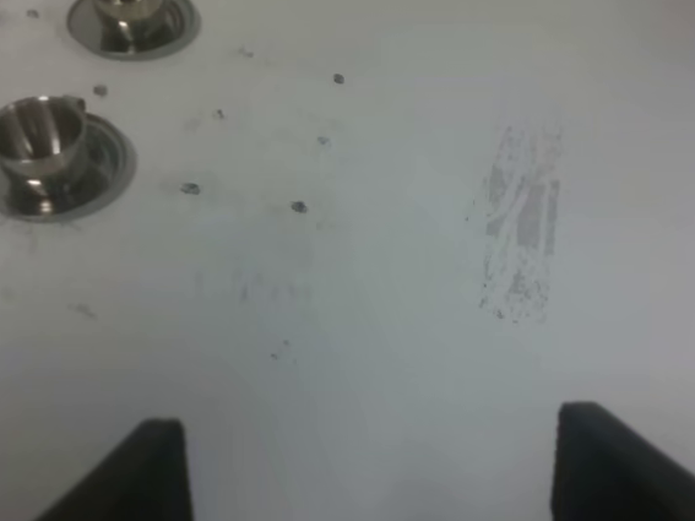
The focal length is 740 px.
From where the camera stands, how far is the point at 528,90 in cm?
49.3

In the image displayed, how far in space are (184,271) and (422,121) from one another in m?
0.182

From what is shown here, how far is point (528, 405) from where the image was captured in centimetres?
35.2

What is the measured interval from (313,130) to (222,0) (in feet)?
0.497

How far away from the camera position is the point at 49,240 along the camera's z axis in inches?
15.65

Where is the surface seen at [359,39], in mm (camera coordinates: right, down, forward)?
(9, -154, 518)

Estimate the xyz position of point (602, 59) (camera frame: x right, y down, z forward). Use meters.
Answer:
(0.175, -0.138, 0.516)

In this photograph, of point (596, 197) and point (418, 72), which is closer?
point (596, 197)

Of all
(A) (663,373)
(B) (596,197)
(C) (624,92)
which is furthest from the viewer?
(C) (624,92)

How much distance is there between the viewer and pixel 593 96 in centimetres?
49.2

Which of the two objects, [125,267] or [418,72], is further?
[418,72]

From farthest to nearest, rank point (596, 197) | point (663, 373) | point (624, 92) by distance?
point (624, 92), point (596, 197), point (663, 373)

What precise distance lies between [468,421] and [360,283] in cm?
9.1

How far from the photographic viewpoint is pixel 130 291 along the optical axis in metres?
0.380

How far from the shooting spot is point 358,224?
1.361 ft

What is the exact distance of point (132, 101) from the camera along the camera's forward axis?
469mm

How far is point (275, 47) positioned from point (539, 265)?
23.9 centimetres

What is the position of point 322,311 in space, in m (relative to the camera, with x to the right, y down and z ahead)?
(-0.013, 0.026, 0.378)

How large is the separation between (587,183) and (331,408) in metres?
0.212

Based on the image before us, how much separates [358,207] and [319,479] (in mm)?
161

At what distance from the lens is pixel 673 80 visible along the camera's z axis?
1.657 ft

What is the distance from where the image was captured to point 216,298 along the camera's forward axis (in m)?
0.380

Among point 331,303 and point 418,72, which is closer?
point 331,303
